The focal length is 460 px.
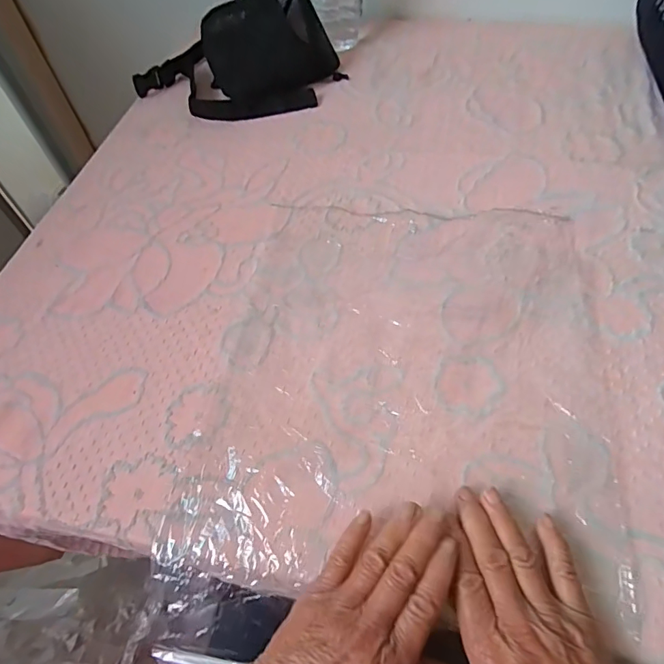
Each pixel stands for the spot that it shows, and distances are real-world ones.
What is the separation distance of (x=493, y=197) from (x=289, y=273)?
0.230 metres

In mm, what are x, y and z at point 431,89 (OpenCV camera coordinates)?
(128, -311, 623)

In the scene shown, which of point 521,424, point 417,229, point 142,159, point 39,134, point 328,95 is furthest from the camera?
point 39,134

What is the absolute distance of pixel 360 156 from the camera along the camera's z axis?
552 mm

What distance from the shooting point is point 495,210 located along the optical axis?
0.480m

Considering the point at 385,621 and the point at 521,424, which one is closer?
the point at 385,621

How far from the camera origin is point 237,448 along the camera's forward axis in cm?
34.3

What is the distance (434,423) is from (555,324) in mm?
143

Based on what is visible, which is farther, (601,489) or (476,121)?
(476,121)

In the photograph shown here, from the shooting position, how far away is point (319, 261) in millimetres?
456

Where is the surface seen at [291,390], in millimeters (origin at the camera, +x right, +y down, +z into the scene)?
(-34, 49, 373)

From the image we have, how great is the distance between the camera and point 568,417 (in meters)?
0.345

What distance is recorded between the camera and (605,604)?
0.883ft

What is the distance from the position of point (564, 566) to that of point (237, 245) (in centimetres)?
39.0

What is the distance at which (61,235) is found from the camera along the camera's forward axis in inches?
19.52

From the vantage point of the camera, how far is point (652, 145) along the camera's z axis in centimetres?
52.4

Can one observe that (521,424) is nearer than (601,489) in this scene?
No

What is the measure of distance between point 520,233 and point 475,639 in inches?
13.94

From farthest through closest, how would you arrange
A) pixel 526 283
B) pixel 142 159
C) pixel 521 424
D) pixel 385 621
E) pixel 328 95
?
1. pixel 328 95
2. pixel 142 159
3. pixel 526 283
4. pixel 521 424
5. pixel 385 621

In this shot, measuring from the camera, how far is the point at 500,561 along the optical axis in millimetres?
272

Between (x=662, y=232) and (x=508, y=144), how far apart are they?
0.621 ft

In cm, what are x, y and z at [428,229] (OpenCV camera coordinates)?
(9.7, -10.1, 47.3)

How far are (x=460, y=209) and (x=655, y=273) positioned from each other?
18.6 centimetres
